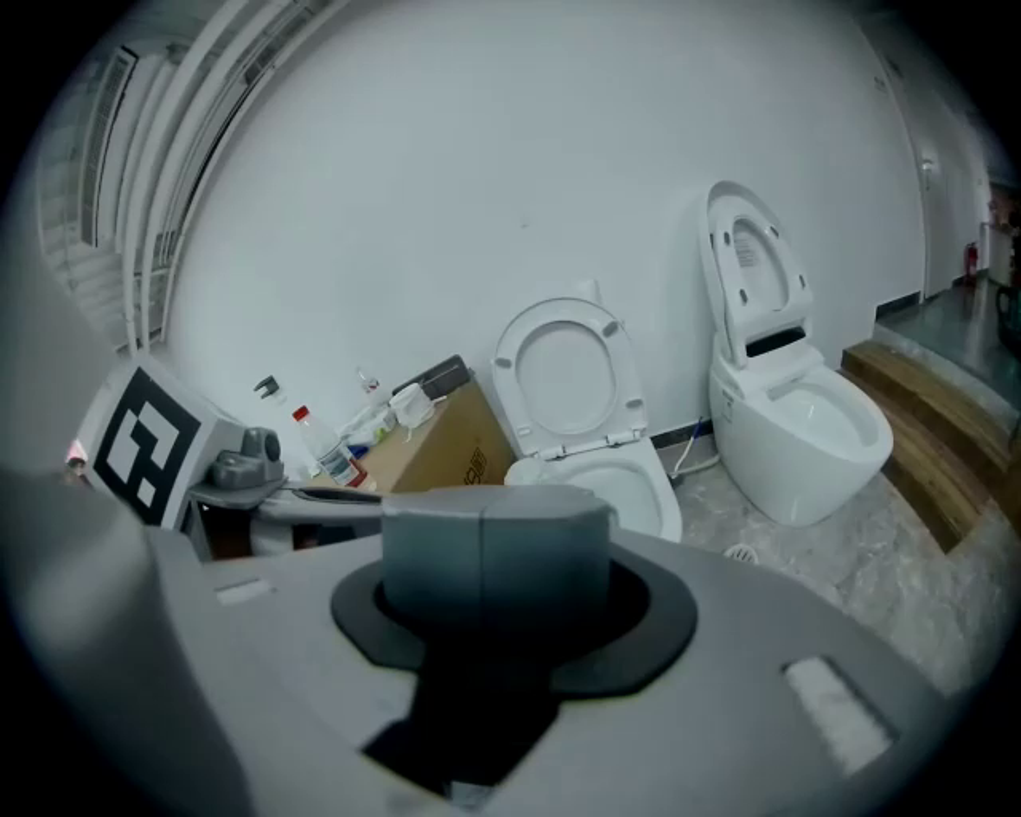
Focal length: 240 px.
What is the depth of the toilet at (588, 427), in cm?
64.7
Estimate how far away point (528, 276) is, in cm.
73.4
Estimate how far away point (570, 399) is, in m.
0.61
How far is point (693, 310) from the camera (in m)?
0.71
